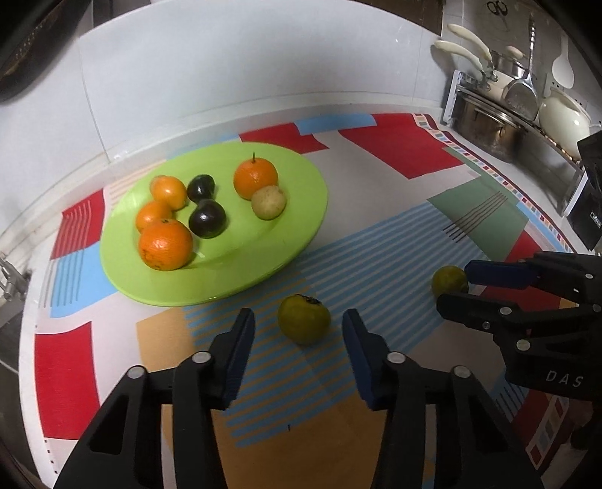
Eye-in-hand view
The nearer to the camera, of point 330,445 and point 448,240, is point 330,445.
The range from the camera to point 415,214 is 0.203 meters.
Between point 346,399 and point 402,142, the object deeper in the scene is point 402,142.
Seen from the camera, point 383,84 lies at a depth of 0.330 meters.
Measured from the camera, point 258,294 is 0.149 meters away.
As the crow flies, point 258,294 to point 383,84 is 0.439 meters.
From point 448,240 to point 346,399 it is 0.163 meters.
